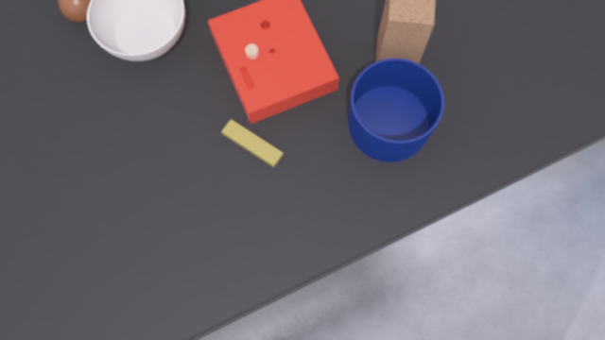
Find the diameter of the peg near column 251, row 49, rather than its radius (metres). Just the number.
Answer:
0.012
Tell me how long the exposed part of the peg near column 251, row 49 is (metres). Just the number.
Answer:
0.007
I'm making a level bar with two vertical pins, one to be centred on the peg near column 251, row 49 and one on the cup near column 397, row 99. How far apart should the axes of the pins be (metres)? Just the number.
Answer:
0.146
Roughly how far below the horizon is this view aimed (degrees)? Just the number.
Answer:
72
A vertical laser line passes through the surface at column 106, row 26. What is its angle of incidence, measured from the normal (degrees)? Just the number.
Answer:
57
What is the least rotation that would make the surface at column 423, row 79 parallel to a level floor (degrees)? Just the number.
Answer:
89
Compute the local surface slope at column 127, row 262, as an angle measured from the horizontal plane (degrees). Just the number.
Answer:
0
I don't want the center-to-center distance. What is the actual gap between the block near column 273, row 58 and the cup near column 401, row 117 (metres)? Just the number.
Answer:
0.021
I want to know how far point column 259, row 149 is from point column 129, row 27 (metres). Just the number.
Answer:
0.188
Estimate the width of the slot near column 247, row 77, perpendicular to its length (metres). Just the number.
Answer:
0.007
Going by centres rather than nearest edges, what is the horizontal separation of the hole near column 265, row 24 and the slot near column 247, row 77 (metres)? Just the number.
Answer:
0.060
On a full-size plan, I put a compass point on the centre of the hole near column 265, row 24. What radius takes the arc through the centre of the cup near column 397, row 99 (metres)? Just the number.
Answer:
0.153
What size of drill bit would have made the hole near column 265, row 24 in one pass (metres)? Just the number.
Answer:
0.010
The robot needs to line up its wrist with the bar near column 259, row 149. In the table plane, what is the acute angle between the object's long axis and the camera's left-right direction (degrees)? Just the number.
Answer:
34
